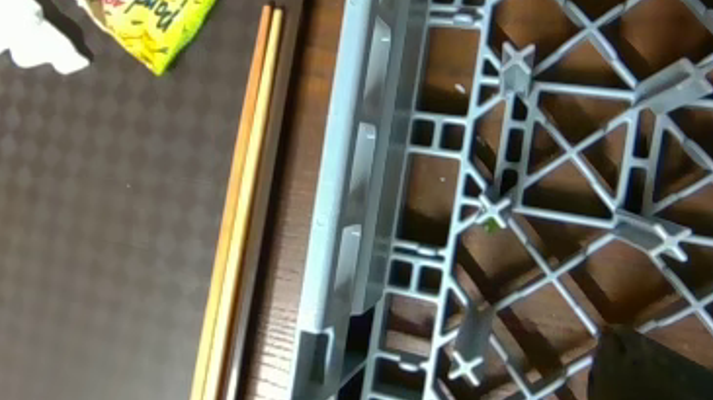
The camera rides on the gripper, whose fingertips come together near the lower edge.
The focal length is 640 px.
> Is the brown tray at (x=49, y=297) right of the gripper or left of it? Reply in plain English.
Compared with the jaws, the brown tray is off to the left.
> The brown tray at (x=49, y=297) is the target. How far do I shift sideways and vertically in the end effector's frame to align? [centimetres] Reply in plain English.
To line the gripper up with the brown tray at (x=49, y=297) in its own frame, it should move 13.4 centimeters to the left and 17.0 centimeters down.
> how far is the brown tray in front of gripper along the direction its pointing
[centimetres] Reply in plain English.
Along the gripper's pointing direction, the brown tray lies ahead of the fingertips by 24.0 centimeters.
